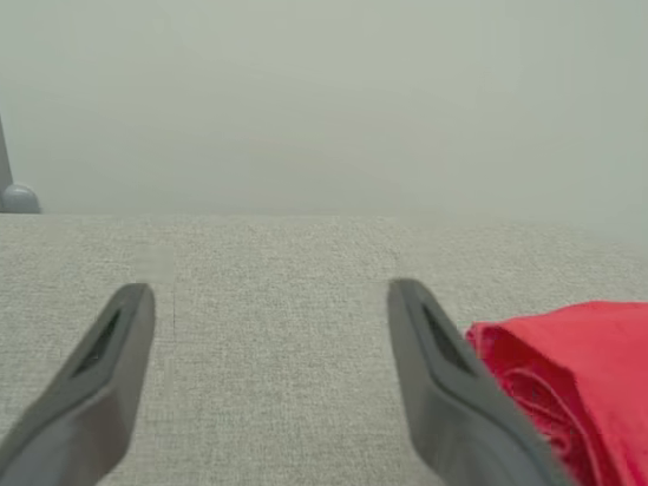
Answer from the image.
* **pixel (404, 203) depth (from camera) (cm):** 78.1
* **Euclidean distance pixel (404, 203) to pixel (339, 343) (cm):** 51.6
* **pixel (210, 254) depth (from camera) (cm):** 34.7
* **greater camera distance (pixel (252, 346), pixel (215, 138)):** pixel (215, 138)
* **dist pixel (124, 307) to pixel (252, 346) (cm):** 18.2
